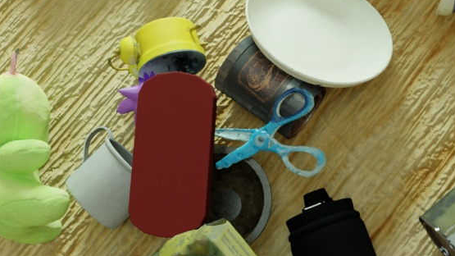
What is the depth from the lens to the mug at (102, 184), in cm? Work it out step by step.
Opposite edges: (104, 126), (104, 226)
Physical span parallel to the image plane: about 11.5 cm
Span in the image = 226 - 126 = 100 px
Focal length: about 750 px
Depth = focal length * physical span / span in the image = 750 * 11.5 / 100 = 86.2 cm
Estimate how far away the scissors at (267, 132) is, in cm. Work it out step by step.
Opposite edges: (216, 162), (325, 162)
Physical span parallel to the image plane: about 12.1 cm
Span in the image = 325 - 216 = 109 px
Depth = focal length * physical span / span in the image = 750 * 12.1 / 109 = 83.3 cm
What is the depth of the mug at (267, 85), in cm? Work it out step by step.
Opposite edges: (226, 57), (310, 117)
Physical span parallel to the image plane: about 12.2 cm
Span in the image = sqrt((310 - 226)^2 + (117 - 57)^2) = 103 px
Depth = focal length * physical span / span in the image = 750 * 12.2 / 103 = 88.8 cm
